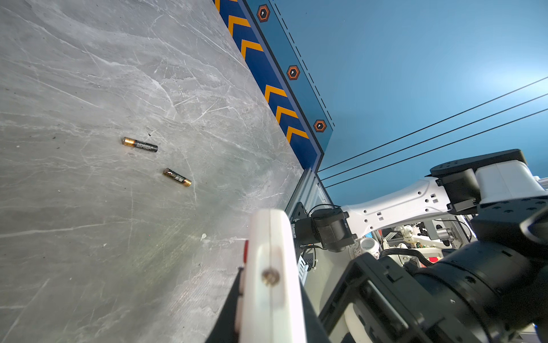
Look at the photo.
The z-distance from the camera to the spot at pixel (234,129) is 47.2 cm.
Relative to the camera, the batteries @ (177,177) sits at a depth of 30.7 cm.
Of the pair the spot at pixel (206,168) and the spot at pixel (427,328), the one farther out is the spot at pixel (206,168).
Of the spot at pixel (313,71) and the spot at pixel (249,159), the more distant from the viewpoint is the spot at pixel (313,71).
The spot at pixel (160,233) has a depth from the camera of 26.6 cm.
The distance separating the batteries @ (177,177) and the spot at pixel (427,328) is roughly 31.4 cm.
